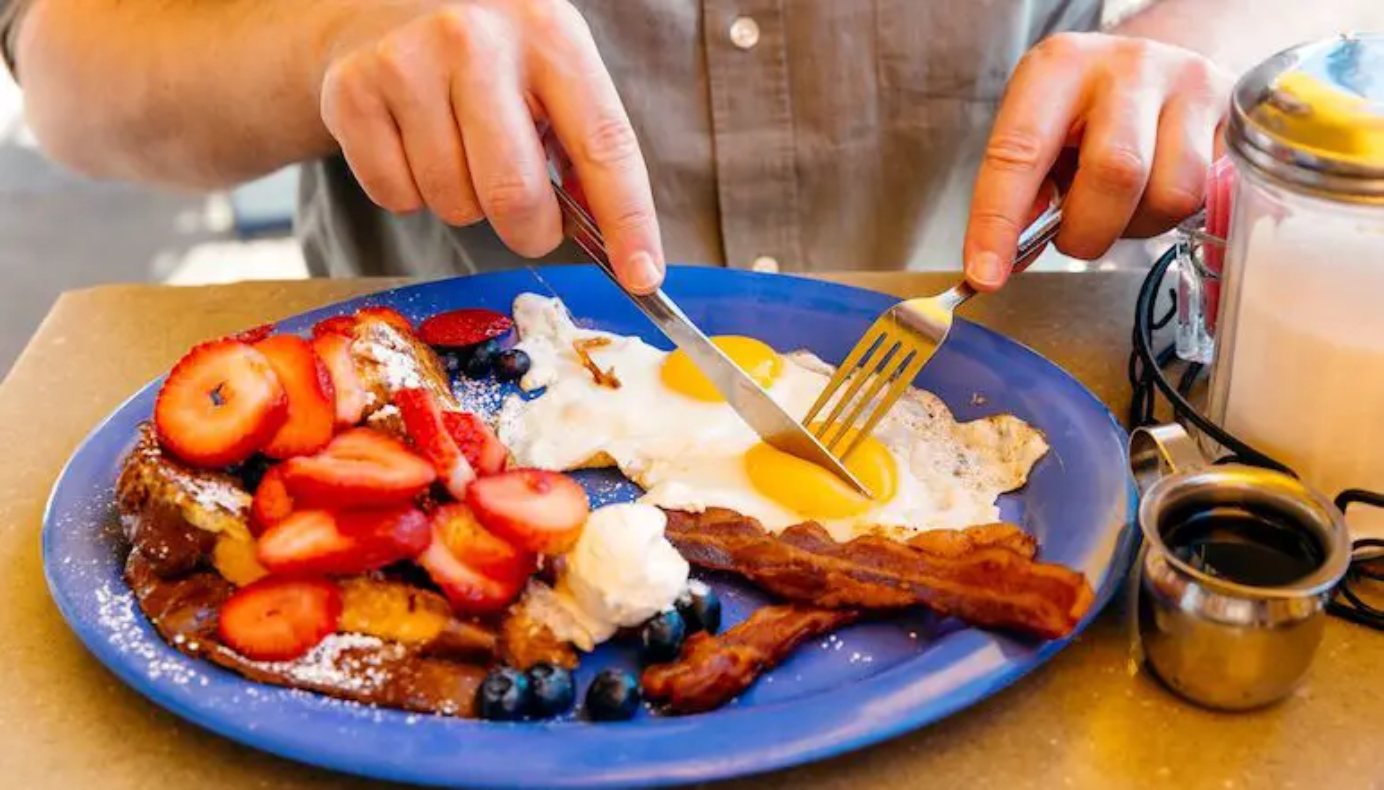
Is it the case that the metal syrup pitcher near 1230,572 lies farther from the camera than the sunny side up egg near 729,455? (yes/no)
No
Give me the depth of the french toast slice near 319,665. [centimetres] Leave out the unit.
51.4
which is deeper the butter knife near 708,353 or the spot at pixel 79,124
spot at pixel 79,124
Given the fork near 903,350 and the spot at pixel 731,246, return the one farther from the camera.
spot at pixel 731,246
Is the spot at pixel 939,181 at less than 52cm from the camera? (yes/no)
No
How far off is the spot at pixel 734,230 from whoever took this picture? [centimetres] Leave out the unit.
74.4
What's the spatial distance between the spot at pixel 731,246 and the fork near 903,350? [centimetres] Leave out the unit.
16.4
